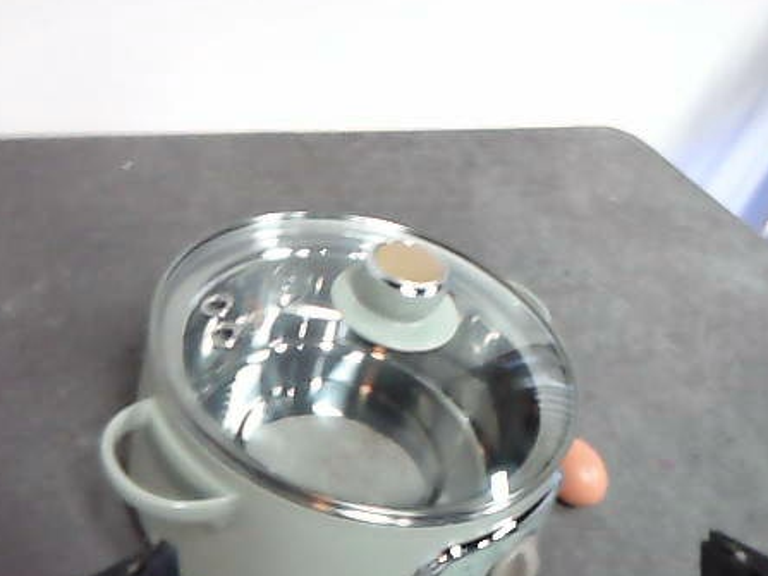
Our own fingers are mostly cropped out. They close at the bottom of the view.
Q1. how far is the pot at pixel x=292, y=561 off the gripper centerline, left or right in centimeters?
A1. Close to 7.0 cm to the left.

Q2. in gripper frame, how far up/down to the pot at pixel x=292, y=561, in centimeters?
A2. Move 12.6 cm down.

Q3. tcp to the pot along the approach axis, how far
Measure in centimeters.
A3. Approximately 20.4 cm.

